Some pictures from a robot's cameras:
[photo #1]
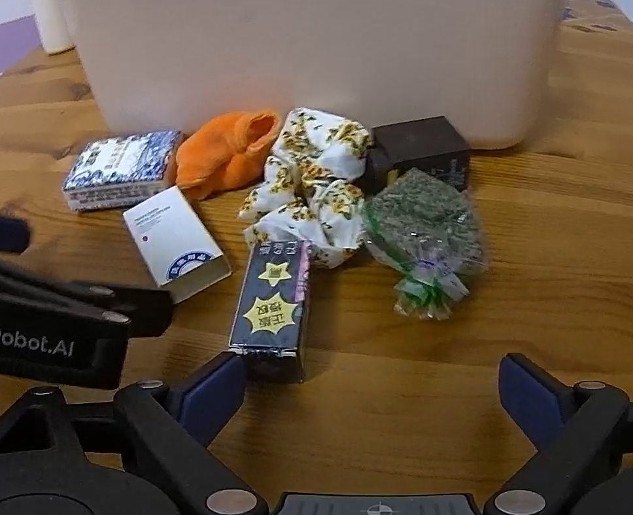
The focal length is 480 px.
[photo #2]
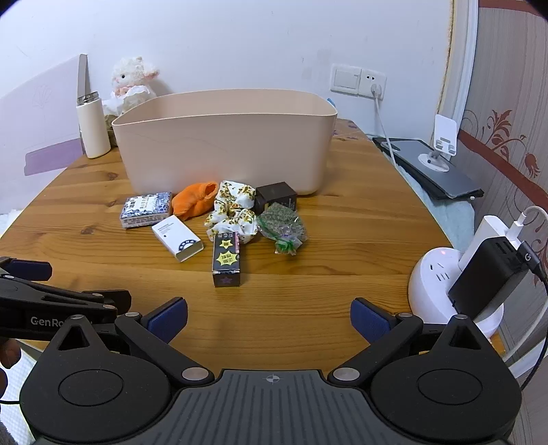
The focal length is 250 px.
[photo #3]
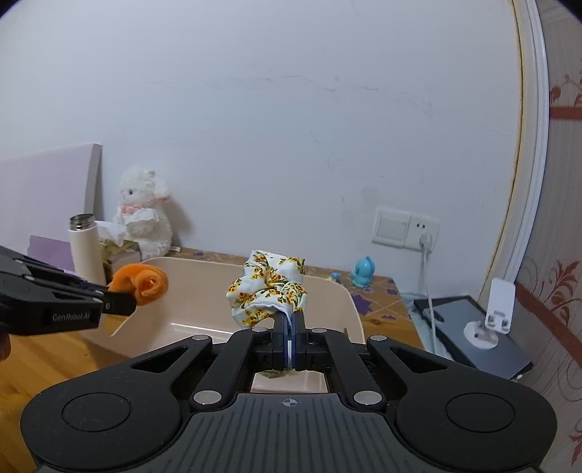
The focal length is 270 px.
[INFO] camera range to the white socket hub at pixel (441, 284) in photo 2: 19.8 centimetres
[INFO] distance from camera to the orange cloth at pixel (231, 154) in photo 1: 24.6 centimetres
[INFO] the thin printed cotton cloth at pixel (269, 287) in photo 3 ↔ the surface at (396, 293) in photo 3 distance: 53.9 centimetres
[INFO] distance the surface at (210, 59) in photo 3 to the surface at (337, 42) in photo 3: 30.6 centimetres
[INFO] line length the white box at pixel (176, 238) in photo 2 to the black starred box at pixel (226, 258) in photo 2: 7.0 centimetres
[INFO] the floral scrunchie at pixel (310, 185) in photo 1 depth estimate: 22.4 centimetres
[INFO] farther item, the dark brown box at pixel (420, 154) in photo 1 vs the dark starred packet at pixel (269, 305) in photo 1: the dark brown box
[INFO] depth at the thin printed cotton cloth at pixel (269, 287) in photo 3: 14.2 centimetres
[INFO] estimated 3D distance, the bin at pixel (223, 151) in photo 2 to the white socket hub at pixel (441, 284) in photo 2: 27.1 centimetres
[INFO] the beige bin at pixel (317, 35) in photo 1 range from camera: 21.3 centimetres
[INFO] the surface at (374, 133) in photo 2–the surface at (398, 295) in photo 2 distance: 68.9 centimetres
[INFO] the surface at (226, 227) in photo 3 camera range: 67.8 centimetres
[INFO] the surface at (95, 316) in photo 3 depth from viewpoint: 13.4 centimetres
